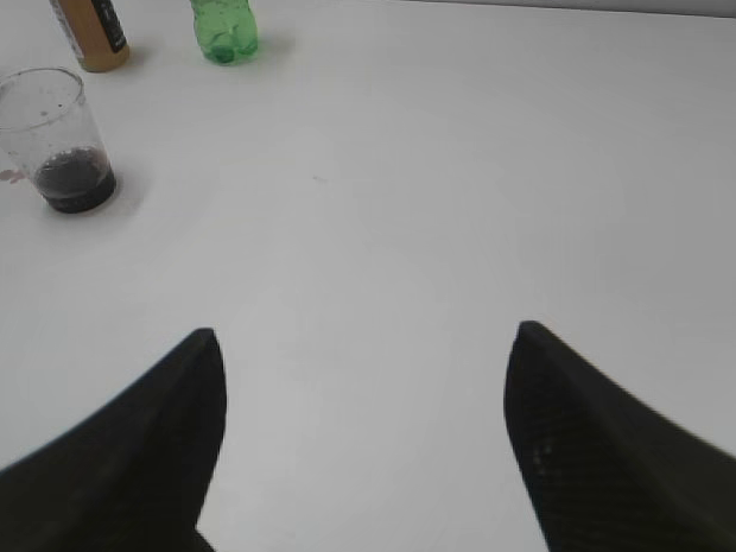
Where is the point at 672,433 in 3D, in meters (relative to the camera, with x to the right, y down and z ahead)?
(0.042, 0.022, 0.082)

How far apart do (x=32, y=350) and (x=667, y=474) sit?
39.9 cm

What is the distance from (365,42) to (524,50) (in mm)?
160

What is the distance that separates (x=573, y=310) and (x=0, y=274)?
40.0 centimetres

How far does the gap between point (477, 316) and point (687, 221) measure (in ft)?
0.60

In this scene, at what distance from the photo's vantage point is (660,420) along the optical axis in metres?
0.09

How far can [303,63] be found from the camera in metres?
0.57

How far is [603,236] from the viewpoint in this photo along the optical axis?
16.82 inches

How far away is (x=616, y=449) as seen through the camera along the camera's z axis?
0.08 metres

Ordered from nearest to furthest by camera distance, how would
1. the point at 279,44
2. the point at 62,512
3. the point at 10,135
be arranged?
1. the point at 62,512
2. the point at 10,135
3. the point at 279,44

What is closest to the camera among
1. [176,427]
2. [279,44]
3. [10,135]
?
[176,427]

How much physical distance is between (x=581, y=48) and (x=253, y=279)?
1.323ft

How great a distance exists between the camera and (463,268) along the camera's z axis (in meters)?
0.41

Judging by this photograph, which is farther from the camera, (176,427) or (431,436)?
(431,436)

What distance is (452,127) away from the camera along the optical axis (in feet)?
1.66

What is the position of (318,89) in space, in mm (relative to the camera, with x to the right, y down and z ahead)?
(-47, -176, 546)

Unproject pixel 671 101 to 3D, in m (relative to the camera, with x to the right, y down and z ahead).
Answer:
(0.271, -0.156, 0.516)

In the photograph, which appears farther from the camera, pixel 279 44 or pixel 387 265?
pixel 279 44

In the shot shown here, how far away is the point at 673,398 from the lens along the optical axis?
1.155 ft

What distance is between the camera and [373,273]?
0.41 meters

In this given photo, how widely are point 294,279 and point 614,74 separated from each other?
0.37 meters

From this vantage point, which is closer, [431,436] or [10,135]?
[431,436]

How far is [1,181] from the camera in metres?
0.48
